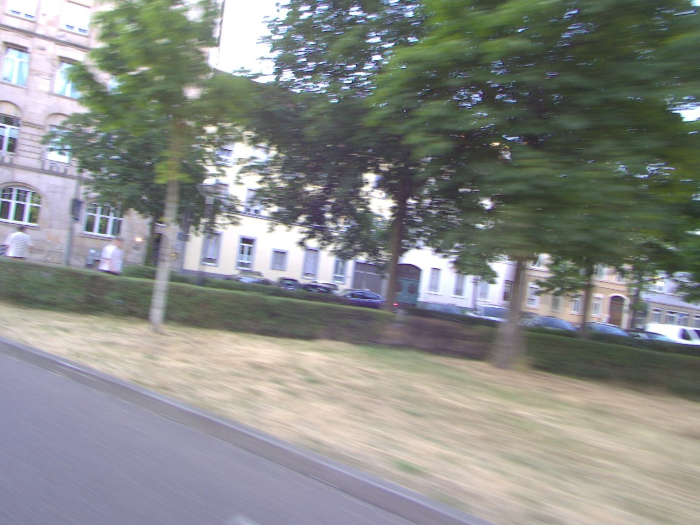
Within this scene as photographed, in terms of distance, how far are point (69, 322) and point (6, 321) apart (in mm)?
836

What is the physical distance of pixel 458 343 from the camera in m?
9.22

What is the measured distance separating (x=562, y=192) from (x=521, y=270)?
1817mm

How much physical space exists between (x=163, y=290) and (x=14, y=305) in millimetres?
3390

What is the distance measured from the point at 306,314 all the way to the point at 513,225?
14.0ft

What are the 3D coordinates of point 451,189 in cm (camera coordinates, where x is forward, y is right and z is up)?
(808, 187, 129)

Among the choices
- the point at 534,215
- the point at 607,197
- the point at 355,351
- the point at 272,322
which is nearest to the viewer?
the point at 607,197

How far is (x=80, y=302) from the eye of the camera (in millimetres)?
8065

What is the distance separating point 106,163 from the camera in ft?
43.1

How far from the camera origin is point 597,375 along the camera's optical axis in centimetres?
866

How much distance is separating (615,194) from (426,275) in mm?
29267

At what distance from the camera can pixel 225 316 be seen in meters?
8.35

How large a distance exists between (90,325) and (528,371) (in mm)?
7493

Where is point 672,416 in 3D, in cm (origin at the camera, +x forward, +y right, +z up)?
(613, 451, -208)

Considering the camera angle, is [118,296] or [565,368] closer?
[118,296]

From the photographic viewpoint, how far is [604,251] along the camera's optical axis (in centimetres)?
731

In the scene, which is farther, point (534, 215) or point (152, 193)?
point (152, 193)

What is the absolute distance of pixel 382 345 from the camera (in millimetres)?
9053

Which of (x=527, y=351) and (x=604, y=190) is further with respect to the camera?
(x=527, y=351)

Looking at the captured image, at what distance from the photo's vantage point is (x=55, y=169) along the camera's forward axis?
2693cm

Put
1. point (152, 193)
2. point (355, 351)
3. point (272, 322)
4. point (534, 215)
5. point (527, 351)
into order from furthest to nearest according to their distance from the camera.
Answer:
point (152, 193) → point (527, 351) → point (272, 322) → point (355, 351) → point (534, 215)

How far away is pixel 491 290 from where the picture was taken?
127 ft

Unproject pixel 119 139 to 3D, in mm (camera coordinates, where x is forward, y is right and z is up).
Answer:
(14170, -7631, 3897)
